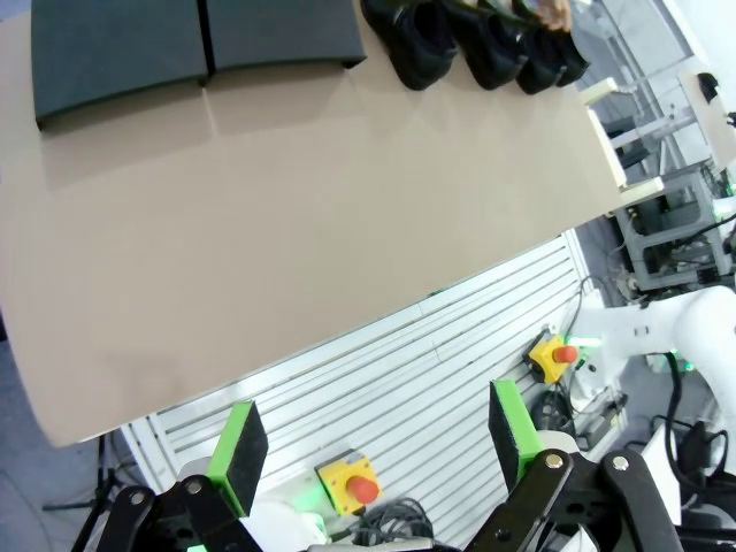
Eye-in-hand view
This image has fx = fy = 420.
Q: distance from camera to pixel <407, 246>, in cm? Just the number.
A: 58.2
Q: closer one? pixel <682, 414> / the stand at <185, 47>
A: stand at <185, 47>
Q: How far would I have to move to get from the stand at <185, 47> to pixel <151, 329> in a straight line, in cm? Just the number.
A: 32.6
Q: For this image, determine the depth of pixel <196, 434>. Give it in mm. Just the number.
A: 538
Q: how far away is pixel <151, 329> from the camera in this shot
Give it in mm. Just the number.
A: 416
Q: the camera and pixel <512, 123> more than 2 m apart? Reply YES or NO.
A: NO
